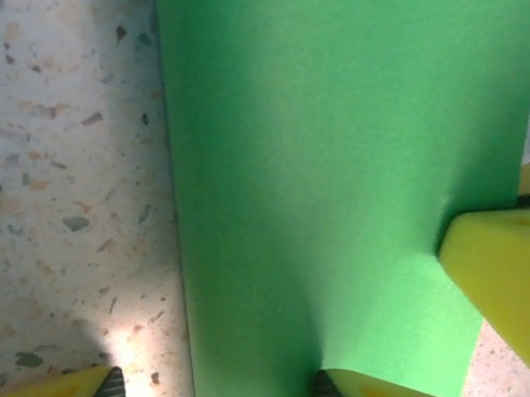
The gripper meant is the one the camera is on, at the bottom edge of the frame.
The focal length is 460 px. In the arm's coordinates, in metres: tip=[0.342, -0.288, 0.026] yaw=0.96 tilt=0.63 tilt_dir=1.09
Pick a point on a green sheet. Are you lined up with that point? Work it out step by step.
Green sheet: pixel (350, 76)
Spot straight below the gripper: (209, 381)
Offset right in the picture: about 0.023 m
Offset up in the picture: about 0.060 m
Picture right, in the arm's axes = (cos(yaw), sin(yaw)) = (cos(0.96), sin(0.96)) = (0.574, 0.819)
Picture up, in the arm's axes = (-sin(yaw), cos(yaw)) = (-0.819, 0.574)
Move = offset right * picture right + offset up * picture up = 0.023 * (0.574, 0.819) + 0.060 * (-0.819, 0.574) = (-0.036, 0.053) m
Goal = tip + move = (0.342, -0.288) + (-0.036, 0.053) = (0.306, -0.235) m
Length of the move = sqrt((-0.036)^2 + 0.053^2) = 0.064 m
Lined up (within 0.02 m)? 0.064 >= 0.02, so no
